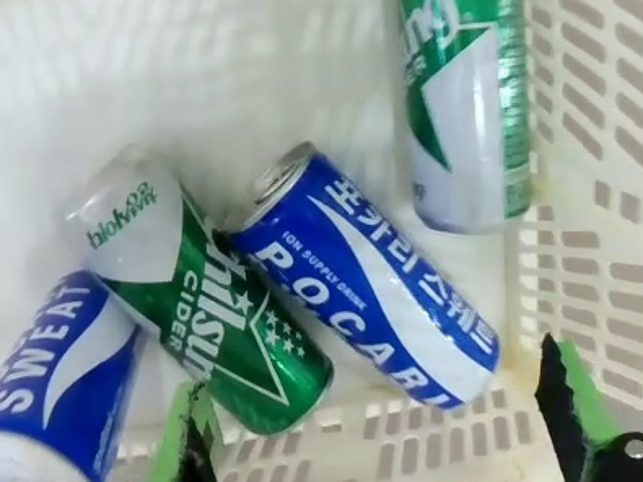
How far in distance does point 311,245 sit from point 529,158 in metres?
0.098

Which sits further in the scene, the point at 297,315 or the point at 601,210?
the point at 297,315

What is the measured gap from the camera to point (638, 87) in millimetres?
165

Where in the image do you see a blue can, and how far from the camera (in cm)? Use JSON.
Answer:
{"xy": [371, 280], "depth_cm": 23.3}

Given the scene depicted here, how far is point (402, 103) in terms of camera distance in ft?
0.855

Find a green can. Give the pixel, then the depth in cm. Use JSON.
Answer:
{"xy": [468, 57], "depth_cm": 21.1}

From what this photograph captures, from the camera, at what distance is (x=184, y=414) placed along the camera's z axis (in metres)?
0.127

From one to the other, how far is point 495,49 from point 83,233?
17.1 cm

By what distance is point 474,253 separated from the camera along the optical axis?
0.290 metres

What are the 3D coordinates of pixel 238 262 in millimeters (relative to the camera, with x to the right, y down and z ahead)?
(-34, 9, 240)

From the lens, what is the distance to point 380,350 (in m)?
0.245

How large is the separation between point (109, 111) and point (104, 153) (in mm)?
19

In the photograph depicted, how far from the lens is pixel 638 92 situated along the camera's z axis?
16.5 centimetres

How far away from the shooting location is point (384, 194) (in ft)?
0.899

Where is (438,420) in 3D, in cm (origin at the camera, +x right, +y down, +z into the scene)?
(5.7, 9.0, 28.0)

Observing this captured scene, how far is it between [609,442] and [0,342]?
0.927ft

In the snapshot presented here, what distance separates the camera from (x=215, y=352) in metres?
0.235

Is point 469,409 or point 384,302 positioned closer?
point 384,302

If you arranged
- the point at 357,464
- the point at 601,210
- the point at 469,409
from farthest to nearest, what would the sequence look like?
1. the point at 469,409
2. the point at 357,464
3. the point at 601,210
